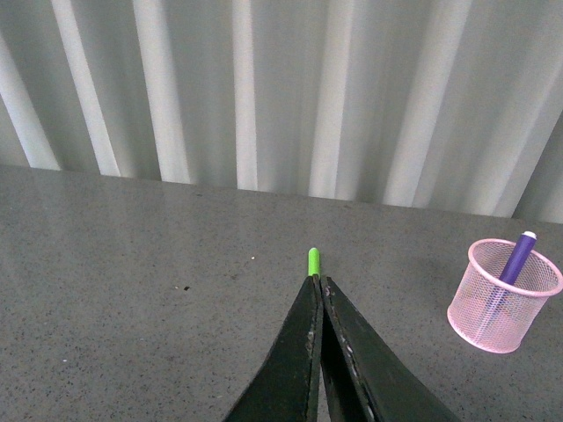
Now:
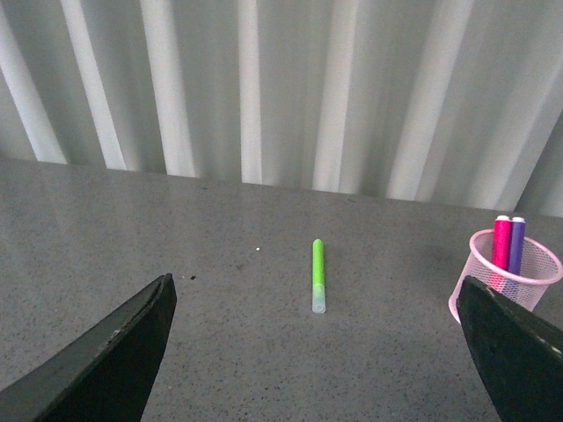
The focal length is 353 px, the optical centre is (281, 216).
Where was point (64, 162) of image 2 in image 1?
[57, 168]
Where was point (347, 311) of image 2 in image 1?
hidden
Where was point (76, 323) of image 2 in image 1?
[65, 337]
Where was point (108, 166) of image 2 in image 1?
[102, 172]
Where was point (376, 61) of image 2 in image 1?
[372, 66]
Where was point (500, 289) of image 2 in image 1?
[499, 300]
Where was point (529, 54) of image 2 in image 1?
[526, 59]
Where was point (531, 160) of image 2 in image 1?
[530, 165]
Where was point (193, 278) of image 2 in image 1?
[186, 288]
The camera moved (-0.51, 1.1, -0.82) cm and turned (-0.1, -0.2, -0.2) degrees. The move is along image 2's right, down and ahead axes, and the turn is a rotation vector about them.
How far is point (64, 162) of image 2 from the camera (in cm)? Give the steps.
Same point in image 1: (57, 168)
Lens distortion: small
Without the rotation = (57, 168) rotated by (0.1, 0.2, 0.2) degrees = (59, 167)
Shift in x = 59 - 64 = -5 px, too small to triangulate
Depth ≈ 75.2 cm
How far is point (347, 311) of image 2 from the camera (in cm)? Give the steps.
Same point in image 1: hidden, so can't triangulate
Depth ≈ 42.5 cm
